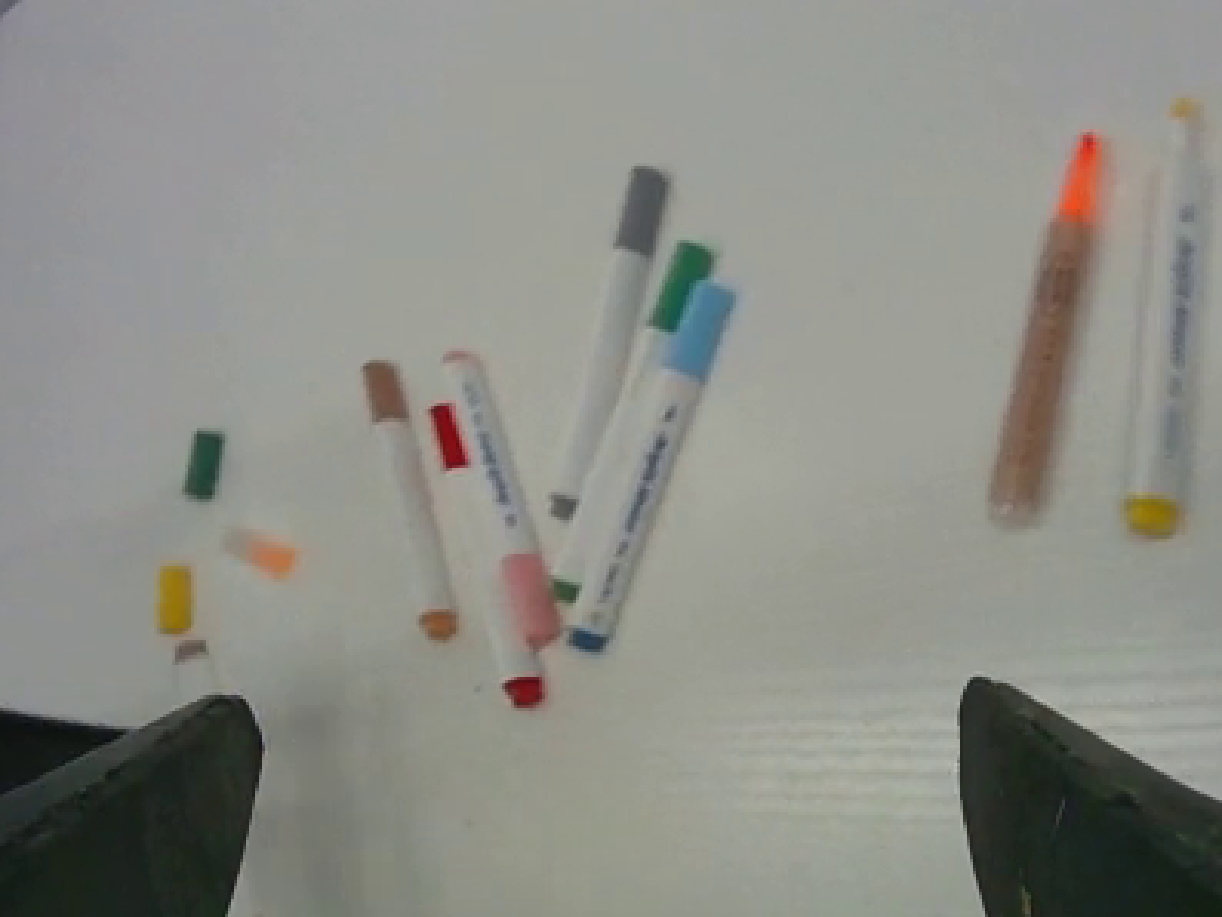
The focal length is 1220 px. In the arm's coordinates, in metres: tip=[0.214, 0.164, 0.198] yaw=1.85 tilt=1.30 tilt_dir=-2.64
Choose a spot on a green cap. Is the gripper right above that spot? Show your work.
Green cap: pixel (204, 463)
Going straight down, the gripper lands at: (1100, 845)
Error right in the picture: about -0.368 m
Error up in the picture: about 0.196 m
Picture right, in the arm's axes = (cos(yaw), sin(yaw)) = (cos(1.85), sin(1.85)) = (-0.276, 0.961)
Picture up, in the arm's axes = (-sin(yaw), cos(yaw)) = (-0.961, -0.276)
Move = error right * picture right + error up * picture up = -0.368 * (-0.276, 0.961) + 0.196 * (-0.961, -0.276) = (-0.087, -0.408) m
Goal = tip + move = (0.214, 0.164) + (-0.087, -0.408) = (0.127, -0.244) m
Length of the move = sqrt((-0.087)^2 + (-0.408)^2) = 0.417 m
Lined up (within 0.02 m)? 0.417 >= 0.02, so no
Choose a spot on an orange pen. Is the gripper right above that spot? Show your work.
Orange pen: pixel (1048, 324)
Going straight down, the gripper lands at: (1100, 845)
Error right in the picture: about 0.008 m (measured parallel to the ground, though from here the point appears left of the landing spot)
Error up in the picture: about 0.129 m
Picture right, in the arm's axes = (cos(yaw), sin(yaw)) = (cos(1.85), sin(1.85)) = (-0.276, 0.961)
Picture up, in the arm's axes = (-sin(yaw), cos(yaw)) = (-0.961, -0.276)
Move = error right * picture right + error up * picture up = 0.008 * (-0.276, 0.961) + 0.129 * (-0.961, -0.276) = (-0.126, -0.028) m
Goal = tip + move = (0.214, 0.164) + (-0.126, -0.028) = (0.088, 0.136) m
Length of the move = sqrt((-0.126)^2 + (-0.028)^2) = 0.129 m
Lined up (within 0.02 m)? 0.129 >= 0.02, so no
